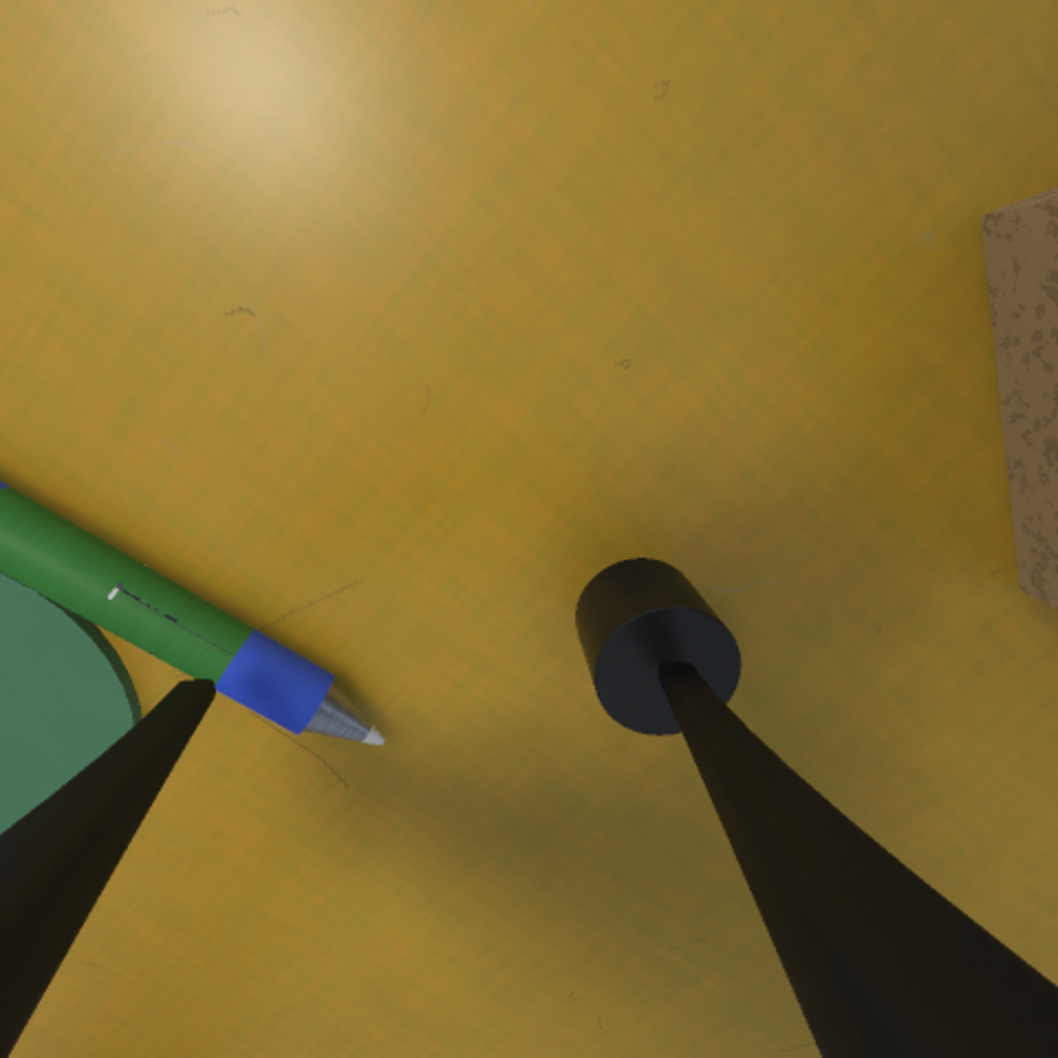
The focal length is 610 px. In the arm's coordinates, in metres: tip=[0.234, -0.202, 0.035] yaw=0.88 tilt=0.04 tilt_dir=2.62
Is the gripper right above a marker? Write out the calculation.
Marker: at (69, 565)
Where the gripper would land: (446, 611)
Gap right in the image ≈ -0.079 m
Gap up in the image ≈ 0.022 m
Image right, in the arm's axes = (cos(yaw), sin(yaw)) = (cos(0.88), sin(0.88)) = (0.637, 0.771)
Image up, in the arm's axes = (-sin(yaw), cos(yaw)) = (-0.771, 0.637)
Move = gap right × image right + gap up × image up = -0.079 × (0.637, 0.771) + 0.022 × (-0.771, 0.637) = (-0.067, -0.047) m
Goal = tip + move = (0.234, -0.202) + (-0.067, -0.047) = (0.167, -0.249) m
Distance to move = √((-0.067)² + (-0.047)²) = 0.082 m
Lined up (within 0.02 m)? 0.082 ≥ 0.02, so no
